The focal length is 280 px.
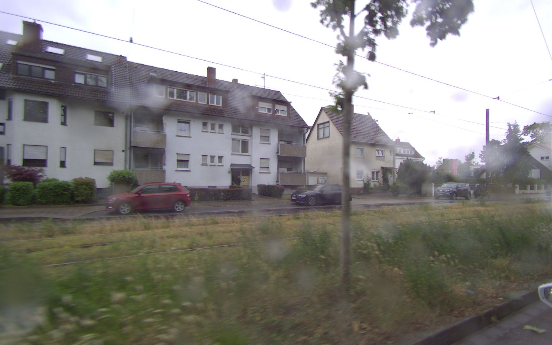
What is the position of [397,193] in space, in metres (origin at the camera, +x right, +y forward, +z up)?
(12.50, 29.75, -1.94)

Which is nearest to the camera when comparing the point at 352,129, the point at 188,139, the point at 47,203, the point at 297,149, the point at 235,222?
the point at 235,222

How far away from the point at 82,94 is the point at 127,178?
7.18 m

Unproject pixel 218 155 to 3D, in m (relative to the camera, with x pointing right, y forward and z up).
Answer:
(-5.35, 25.28, 1.67)

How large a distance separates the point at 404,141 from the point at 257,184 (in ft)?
204

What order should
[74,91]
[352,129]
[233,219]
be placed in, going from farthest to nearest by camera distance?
[352,129], [74,91], [233,219]

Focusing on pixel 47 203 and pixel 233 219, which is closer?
pixel 233 219

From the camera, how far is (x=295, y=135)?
100ft

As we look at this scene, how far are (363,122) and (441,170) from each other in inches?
439

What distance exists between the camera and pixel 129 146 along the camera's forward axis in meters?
21.5

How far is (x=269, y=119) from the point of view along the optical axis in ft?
89.3

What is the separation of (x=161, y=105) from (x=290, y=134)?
13.5m

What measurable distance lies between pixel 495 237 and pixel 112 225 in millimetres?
9734

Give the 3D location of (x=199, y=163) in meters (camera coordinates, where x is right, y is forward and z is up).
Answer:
(-6.74, 24.25, 0.92)

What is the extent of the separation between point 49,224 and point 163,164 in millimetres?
14958

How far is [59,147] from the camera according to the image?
1907cm

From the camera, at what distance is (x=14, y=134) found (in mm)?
17581

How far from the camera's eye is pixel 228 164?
25.6 meters

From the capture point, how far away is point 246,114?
2626 cm

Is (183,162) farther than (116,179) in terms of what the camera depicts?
Yes

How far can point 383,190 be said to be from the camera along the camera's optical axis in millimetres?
32957

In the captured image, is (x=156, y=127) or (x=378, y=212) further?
(x=156, y=127)

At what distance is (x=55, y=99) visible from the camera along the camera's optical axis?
735 inches
